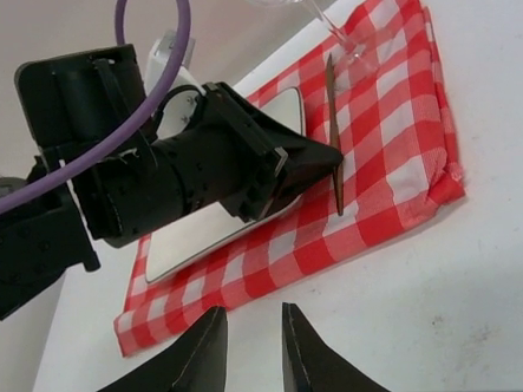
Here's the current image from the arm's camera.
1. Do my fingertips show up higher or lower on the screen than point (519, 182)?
Lower.
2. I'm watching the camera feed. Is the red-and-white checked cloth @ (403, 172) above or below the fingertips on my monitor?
Above.
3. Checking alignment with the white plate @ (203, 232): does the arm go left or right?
Left.
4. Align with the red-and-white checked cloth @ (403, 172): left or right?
Right.
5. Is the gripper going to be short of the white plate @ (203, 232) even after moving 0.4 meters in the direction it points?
No.
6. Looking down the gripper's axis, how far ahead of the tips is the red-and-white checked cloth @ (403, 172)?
17.7 centimeters.
